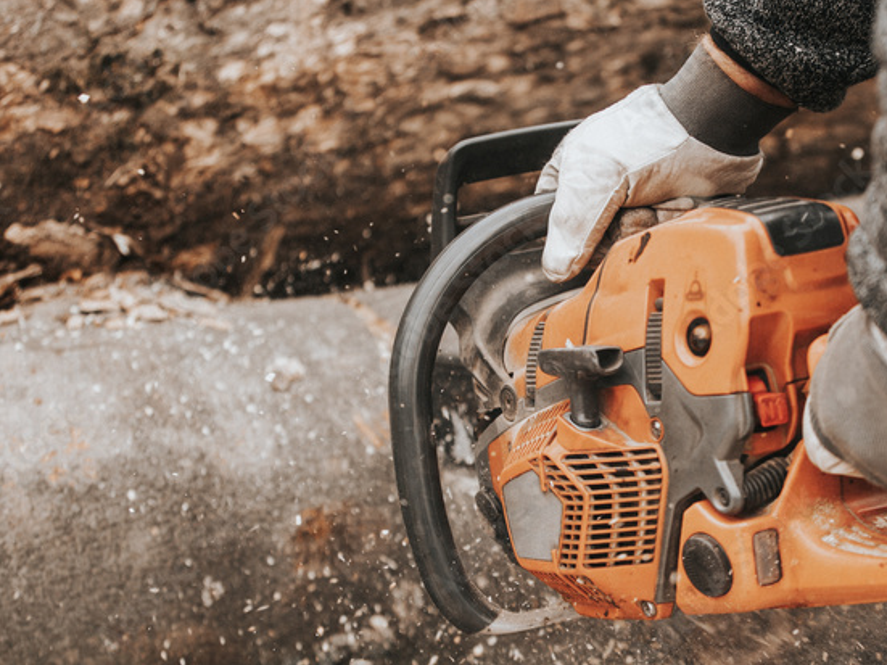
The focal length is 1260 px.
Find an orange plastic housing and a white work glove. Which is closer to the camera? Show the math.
Orange plastic housing: pixel (715, 359), depth ≈ 70.2 cm
White work glove: pixel (627, 174), depth ≈ 80.7 cm
Compare the depths: 70.2 < 80.7
Answer: orange plastic housing
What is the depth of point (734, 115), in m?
0.814
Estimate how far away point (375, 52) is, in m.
1.114
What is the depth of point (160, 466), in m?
0.913
